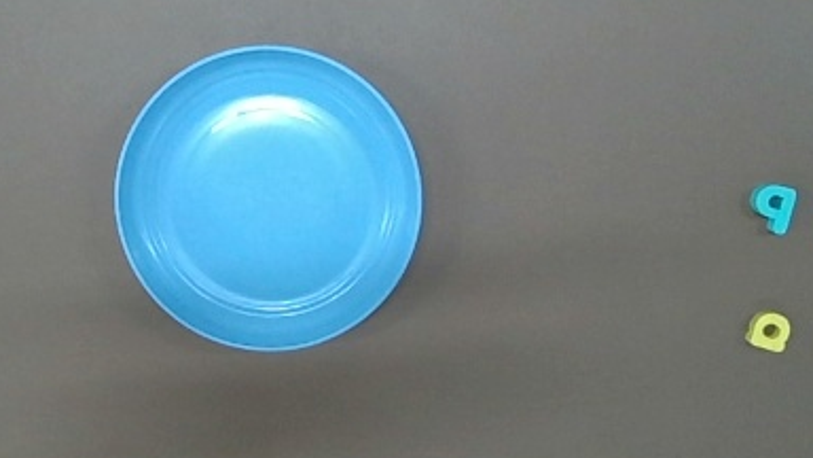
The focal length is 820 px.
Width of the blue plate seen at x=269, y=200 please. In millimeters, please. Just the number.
200

